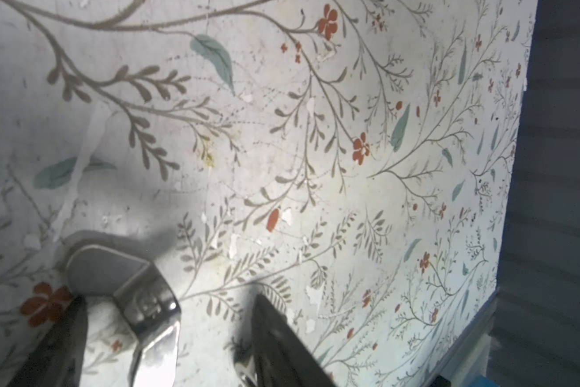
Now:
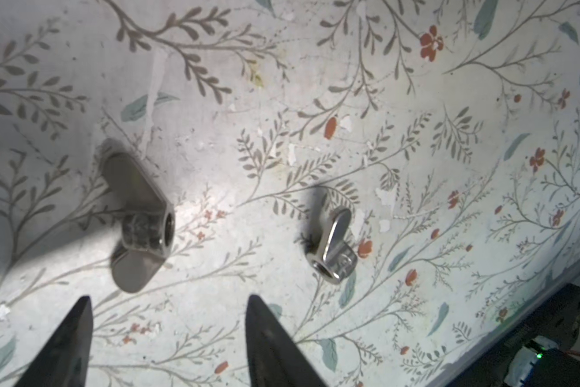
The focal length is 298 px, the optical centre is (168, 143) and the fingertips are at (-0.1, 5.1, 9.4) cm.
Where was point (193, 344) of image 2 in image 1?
out of view
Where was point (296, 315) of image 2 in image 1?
out of view
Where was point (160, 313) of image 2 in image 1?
out of view
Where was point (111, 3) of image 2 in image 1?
[48, 34]
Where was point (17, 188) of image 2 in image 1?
out of view
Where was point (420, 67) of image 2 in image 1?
[351, 169]
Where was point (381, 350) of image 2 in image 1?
out of view
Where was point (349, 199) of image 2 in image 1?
[282, 297]
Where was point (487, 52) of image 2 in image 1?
[398, 164]
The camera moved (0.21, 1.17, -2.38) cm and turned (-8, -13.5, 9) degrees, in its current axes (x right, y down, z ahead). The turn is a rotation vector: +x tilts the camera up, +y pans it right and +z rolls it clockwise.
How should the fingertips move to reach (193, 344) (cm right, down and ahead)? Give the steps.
Match in image 1: out of view, so can't triangulate
Depth ≈ 14.9 cm
Right of the camera ≈ 1.2 cm
Down from the camera ≈ 9.4 cm
Offset = (right, down, depth) − fingertips = (1.2, 9.4, 14.9) − (-0.1, 5.1, 9.4) = (1.3, 4.3, 5.5) cm
Is that point where the fingertips would close? no
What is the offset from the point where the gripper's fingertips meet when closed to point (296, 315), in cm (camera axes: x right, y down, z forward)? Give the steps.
Match in image 1: out of view, so can't triangulate
Depth ≈ 17.1 cm
Right of the camera ≈ 7.4 cm
Down from the camera ≈ 9.3 cm
Offset = (right, down, depth) − fingertips = (7.4, 9.3, 17.1) − (-0.1, 5.1, 9.4) = (7.5, 4.2, 7.7) cm
Is that point where the fingertips would close? no
